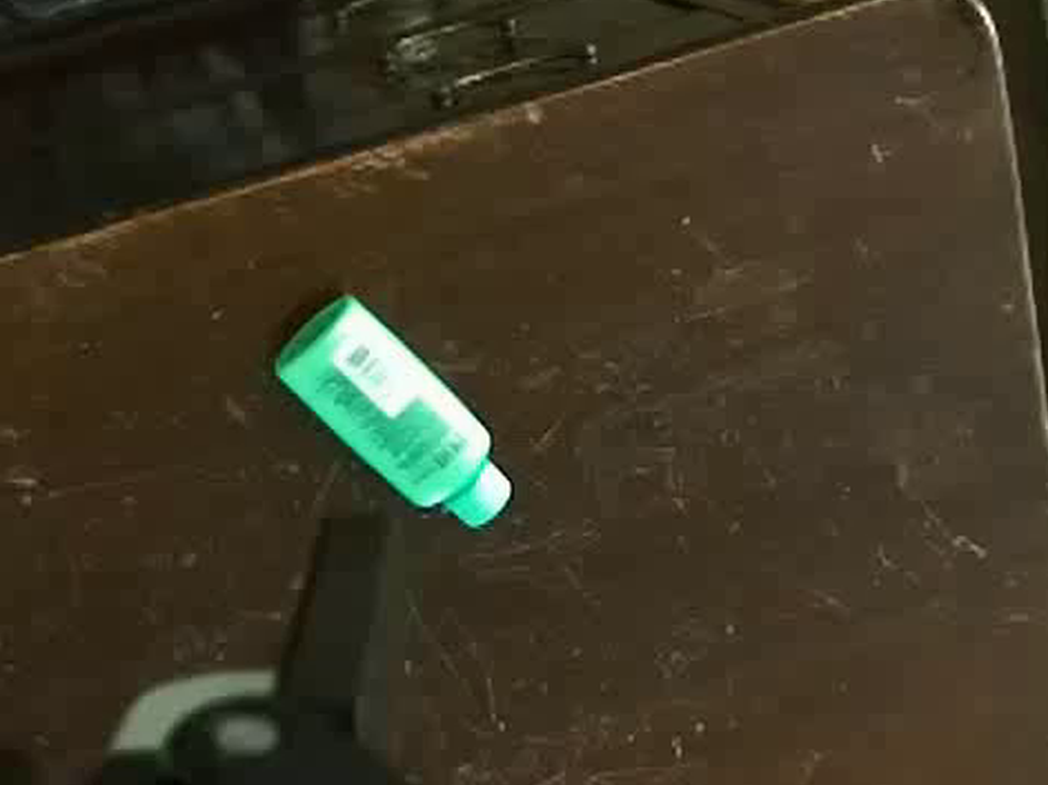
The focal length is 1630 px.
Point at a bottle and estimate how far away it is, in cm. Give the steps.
Pixel: (345, 365)
Opposite edges: (305, 326), (499, 512)
Size in pixels = √((499 − 305)² + (512 − 326)²) = 269 px
True size ≈ 10.2 cm
Distance = focal length × true size / size in pixels = 1630 × 10.2 / 269 = 61.8 cm
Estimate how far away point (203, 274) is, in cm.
56.8
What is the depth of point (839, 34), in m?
0.605
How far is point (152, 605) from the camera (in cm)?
60.4
